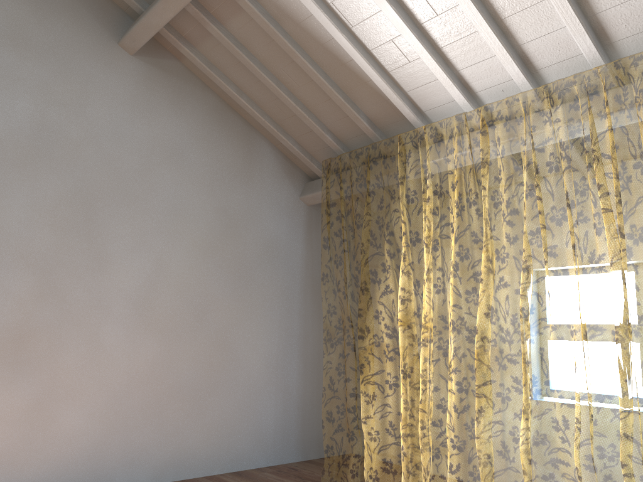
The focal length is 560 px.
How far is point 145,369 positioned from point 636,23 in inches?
149

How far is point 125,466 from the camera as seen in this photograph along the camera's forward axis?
3.92m

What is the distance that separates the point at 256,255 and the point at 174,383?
1.26m

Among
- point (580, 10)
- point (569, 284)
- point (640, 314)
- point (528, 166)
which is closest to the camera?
point (580, 10)

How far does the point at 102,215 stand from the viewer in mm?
4017

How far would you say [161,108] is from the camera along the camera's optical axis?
14.5ft

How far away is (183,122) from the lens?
14.8ft

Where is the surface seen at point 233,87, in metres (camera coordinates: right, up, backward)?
(-0.72, 1.25, -4.55)

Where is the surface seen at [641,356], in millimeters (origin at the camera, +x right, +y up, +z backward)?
(5684, -2058, -9893)

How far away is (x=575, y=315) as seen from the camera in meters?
10.0

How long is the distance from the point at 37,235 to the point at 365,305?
1921cm

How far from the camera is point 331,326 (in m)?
15.4

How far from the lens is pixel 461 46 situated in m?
3.42

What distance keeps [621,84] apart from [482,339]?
456 inches

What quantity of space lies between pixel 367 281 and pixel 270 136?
18.7 metres

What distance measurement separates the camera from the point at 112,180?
4094 millimetres

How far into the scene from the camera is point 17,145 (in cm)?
371

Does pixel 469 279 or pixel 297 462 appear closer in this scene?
pixel 297 462

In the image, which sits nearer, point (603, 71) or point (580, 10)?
point (580, 10)

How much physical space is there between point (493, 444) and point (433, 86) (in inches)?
387

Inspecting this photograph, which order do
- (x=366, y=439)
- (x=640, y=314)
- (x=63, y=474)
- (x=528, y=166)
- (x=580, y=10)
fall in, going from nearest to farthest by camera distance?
(x=580, y=10), (x=63, y=474), (x=640, y=314), (x=528, y=166), (x=366, y=439)

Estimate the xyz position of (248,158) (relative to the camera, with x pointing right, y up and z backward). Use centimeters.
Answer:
(-64, 73, -490)

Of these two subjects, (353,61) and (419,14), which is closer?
(419,14)
